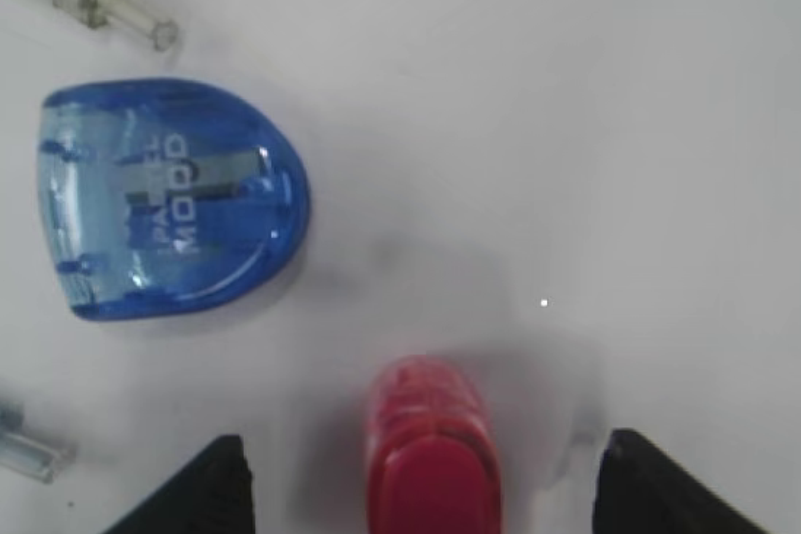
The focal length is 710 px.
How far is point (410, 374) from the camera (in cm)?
12.2
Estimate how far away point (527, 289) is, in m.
0.133
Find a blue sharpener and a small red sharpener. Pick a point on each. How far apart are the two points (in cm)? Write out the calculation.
Blue sharpener: pixel (171, 200), depth ≈ 11.0 cm
Small red sharpener: pixel (429, 508), depth ≈ 9.9 cm
Offset in the image plane ≈ 5.9 cm
Depth offset = 11.0 - 9.9 = 1.1 cm
Straight-line distance = √(offset in the image plane² + depth offset²) = √(5.9² + 1.1²) = 6.0 cm
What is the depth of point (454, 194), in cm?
13.1
